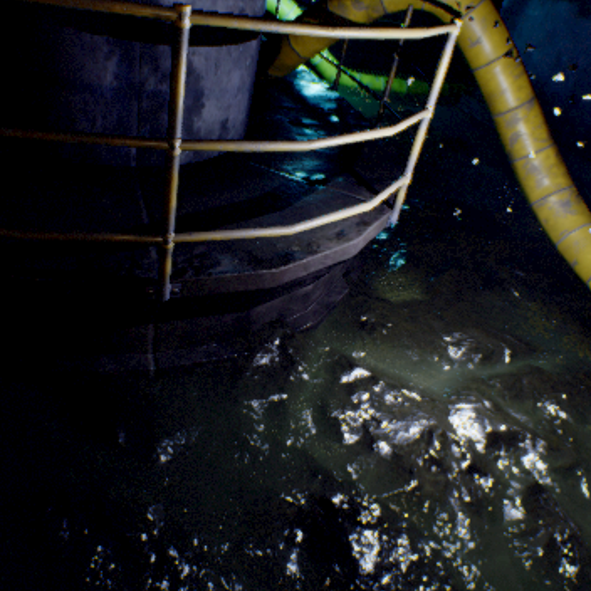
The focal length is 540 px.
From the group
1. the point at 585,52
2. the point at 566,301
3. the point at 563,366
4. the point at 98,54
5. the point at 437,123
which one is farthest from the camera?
the point at 437,123

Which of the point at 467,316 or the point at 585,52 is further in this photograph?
the point at 585,52

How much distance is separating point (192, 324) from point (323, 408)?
3.06 ft

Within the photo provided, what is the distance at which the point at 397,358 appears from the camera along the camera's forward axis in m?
3.78

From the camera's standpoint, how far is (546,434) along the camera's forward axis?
343 centimetres

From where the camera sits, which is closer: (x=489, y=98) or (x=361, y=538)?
(x=361, y=538)

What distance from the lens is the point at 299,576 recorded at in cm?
245

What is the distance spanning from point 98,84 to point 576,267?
4.22 m

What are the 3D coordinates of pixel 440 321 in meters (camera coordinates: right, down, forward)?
(1.09, 0.19, 4.16)

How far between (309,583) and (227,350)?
4.59ft

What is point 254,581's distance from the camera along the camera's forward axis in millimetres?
2450

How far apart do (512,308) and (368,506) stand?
8.35ft

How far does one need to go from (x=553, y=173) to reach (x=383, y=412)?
322 centimetres

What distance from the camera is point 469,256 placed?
485cm

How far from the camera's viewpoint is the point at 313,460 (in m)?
2.97

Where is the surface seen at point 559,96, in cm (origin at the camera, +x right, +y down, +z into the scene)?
(352, -268, 732)

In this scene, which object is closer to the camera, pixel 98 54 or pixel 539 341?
pixel 98 54

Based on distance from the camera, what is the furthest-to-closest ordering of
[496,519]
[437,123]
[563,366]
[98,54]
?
[437,123] → [563,366] → [98,54] → [496,519]

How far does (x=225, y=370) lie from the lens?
130 inches

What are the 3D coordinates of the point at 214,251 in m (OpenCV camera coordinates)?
(-0.46, -0.25, 2.95)

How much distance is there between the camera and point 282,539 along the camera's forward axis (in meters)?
2.55

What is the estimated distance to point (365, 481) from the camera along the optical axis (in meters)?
2.94

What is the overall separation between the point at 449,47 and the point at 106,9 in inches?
84.5
